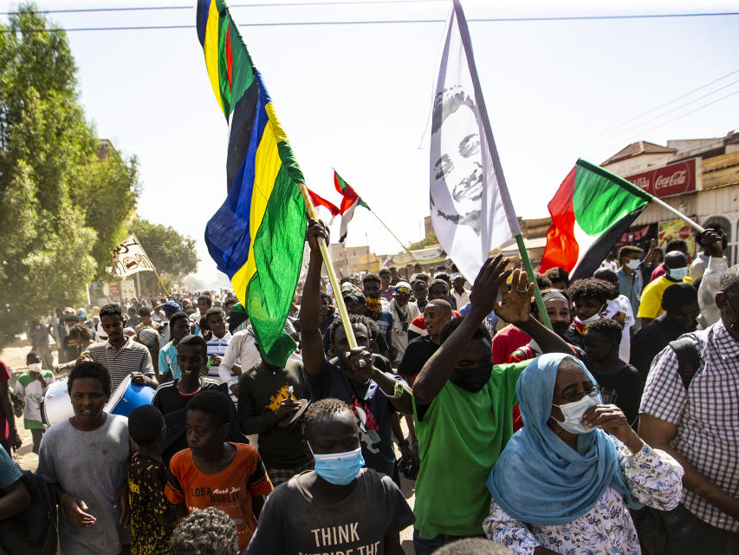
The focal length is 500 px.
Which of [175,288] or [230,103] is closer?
[230,103]

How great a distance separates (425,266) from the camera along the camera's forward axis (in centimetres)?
3347

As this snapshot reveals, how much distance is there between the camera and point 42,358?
14.1m

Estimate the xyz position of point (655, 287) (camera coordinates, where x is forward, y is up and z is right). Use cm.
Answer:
(519, -10, 292)

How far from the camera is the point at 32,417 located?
20.0ft

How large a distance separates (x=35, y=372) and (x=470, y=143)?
606 cm

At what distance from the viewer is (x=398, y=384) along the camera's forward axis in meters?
2.52

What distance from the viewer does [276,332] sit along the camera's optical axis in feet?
9.29

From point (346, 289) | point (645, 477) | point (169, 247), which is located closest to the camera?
point (645, 477)

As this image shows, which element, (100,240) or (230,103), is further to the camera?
(100,240)

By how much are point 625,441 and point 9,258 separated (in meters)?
20.2

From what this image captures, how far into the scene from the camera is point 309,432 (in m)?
1.96

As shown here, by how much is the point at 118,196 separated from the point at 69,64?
5.85 m

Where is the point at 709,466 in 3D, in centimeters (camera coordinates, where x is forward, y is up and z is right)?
(235, -87, 157)

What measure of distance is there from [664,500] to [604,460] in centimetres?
26

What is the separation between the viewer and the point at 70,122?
20220 millimetres

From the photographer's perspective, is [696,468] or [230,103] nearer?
[696,468]

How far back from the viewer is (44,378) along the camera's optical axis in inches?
248

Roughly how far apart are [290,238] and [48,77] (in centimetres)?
2218

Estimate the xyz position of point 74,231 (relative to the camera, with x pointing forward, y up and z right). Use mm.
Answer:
(19298, 1804, -11510)

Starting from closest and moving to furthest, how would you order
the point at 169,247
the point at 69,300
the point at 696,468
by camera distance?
the point at 696,468 → the point at 69,300 → the point at 169,247

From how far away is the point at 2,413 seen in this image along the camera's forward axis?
482cm

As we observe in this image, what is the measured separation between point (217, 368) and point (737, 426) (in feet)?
15.3
